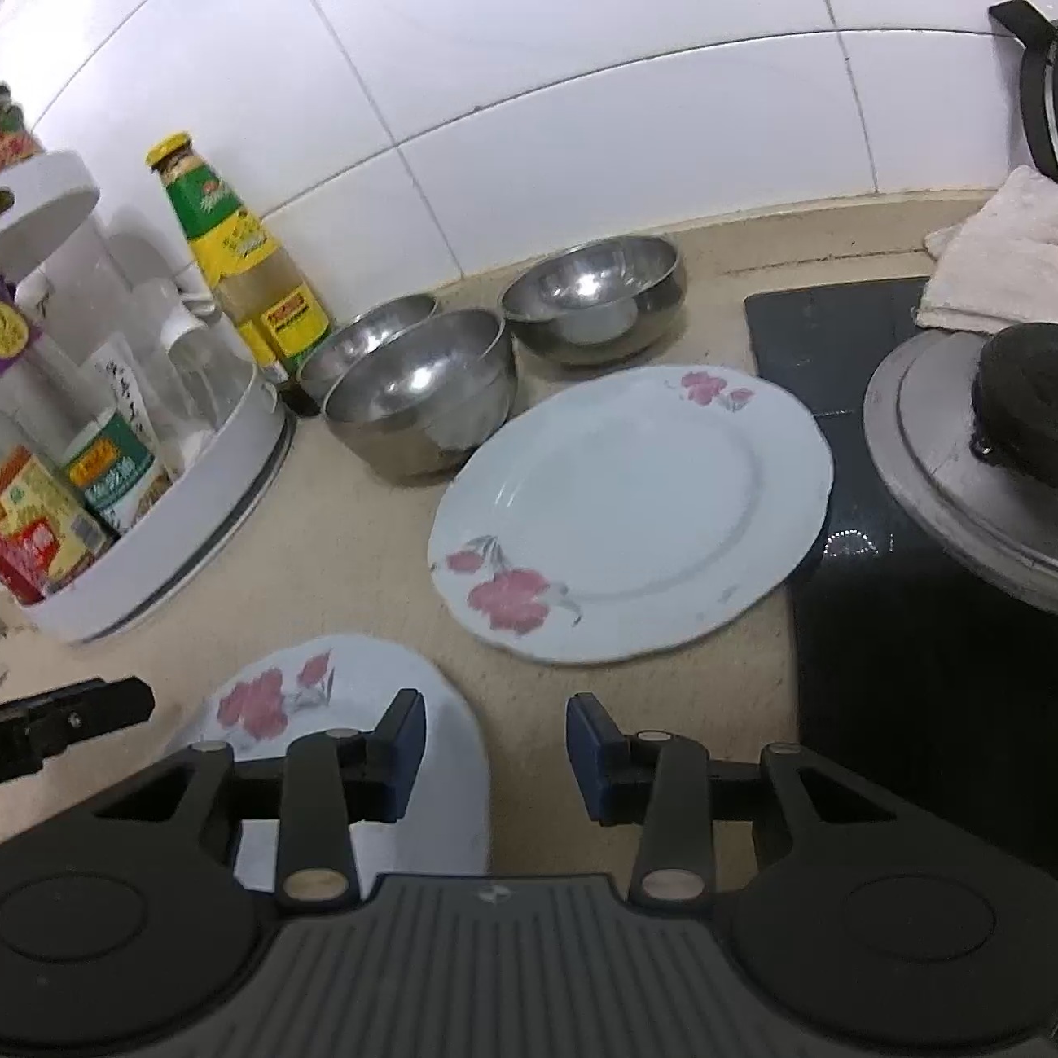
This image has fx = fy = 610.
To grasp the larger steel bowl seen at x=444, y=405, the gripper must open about one hundred millimetres.
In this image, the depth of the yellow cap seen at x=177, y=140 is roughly three hundred twenty-three millimetres.
